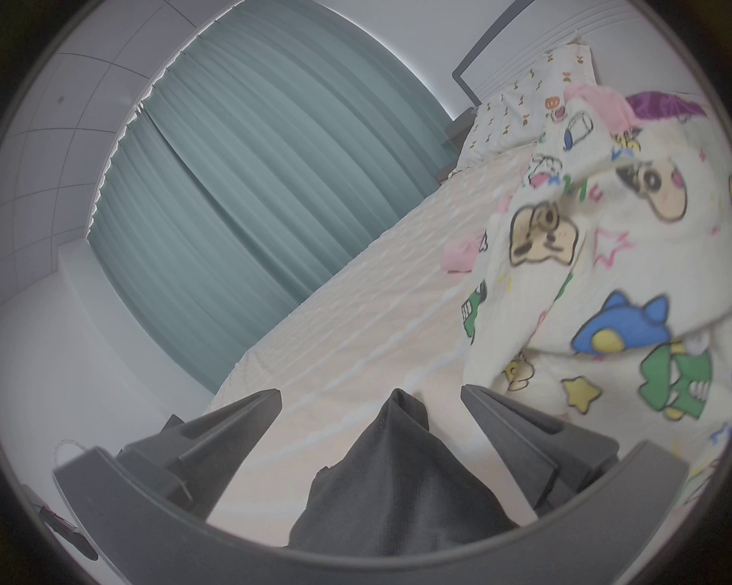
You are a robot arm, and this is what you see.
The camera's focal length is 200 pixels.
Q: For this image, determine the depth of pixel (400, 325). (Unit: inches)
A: about 10.0 inches
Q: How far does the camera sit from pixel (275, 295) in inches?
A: about 54.0 inches
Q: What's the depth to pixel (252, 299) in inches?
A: about 54.7 inches
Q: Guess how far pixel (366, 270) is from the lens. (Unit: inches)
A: about 23.7 inches
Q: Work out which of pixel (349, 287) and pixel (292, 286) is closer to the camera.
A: pixel (349, 287)
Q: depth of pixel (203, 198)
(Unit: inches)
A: about 42.7 inches
